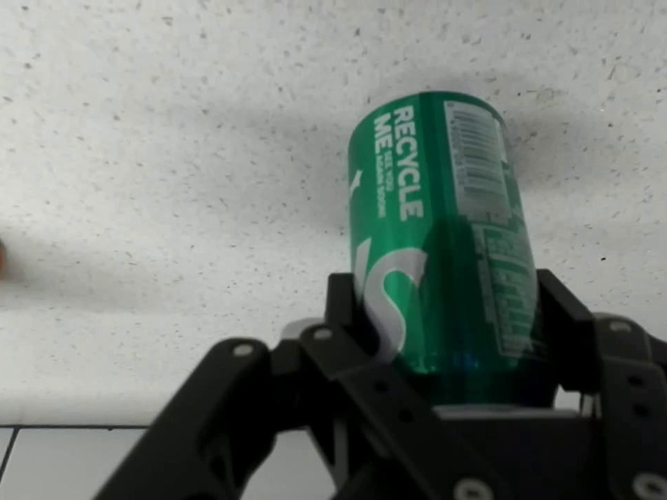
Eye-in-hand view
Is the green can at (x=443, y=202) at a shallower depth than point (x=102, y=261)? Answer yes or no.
yes

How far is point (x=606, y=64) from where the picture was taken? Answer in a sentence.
Point (x=606, y=64) sits 0.188m from the camera.

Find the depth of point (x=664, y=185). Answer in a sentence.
The photo places point (x=664, y=185) at a depth of 0.240m.

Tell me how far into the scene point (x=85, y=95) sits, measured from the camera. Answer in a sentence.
The distance between the camera and point (x=85, y=95) comes out to 0.197m.

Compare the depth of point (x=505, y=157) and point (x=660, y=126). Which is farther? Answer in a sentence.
Of point (x=505, y=157) and point (x=660, y=126), the camera is farther from point (x=660, y=126).

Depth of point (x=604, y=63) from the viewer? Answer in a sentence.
From the lens, point (x=604, y=63) is about 0.188m away.

